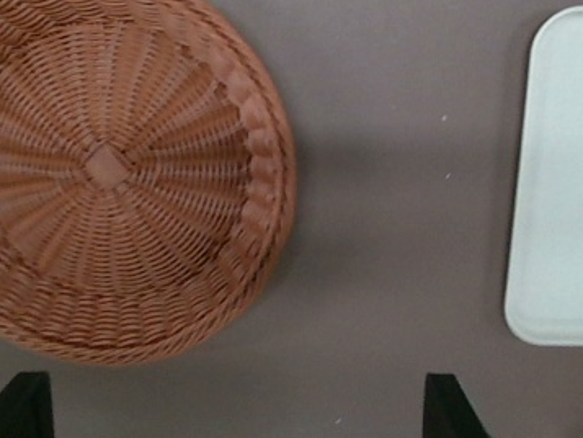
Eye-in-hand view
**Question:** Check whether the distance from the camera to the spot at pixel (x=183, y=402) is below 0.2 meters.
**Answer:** No

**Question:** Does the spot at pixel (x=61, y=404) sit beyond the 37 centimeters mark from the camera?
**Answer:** Yes

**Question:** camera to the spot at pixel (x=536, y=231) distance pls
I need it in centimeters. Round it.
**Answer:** 50 centimeters

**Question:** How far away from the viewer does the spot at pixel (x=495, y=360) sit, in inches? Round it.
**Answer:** 21 inches

